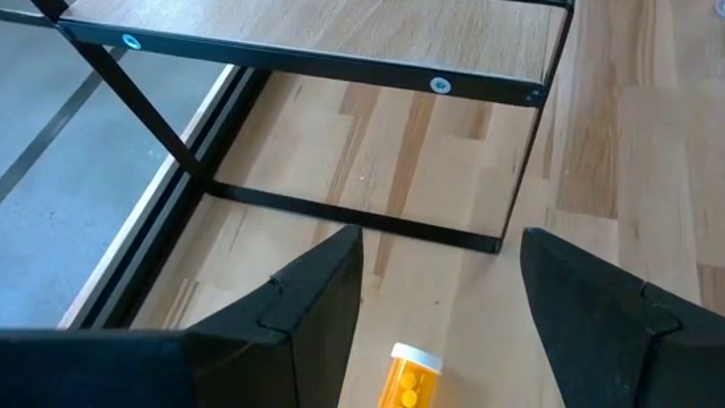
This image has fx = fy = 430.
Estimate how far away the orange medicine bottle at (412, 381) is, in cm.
21.5
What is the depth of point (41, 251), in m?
1.231
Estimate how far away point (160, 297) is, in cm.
25.5
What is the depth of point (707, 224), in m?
0.258
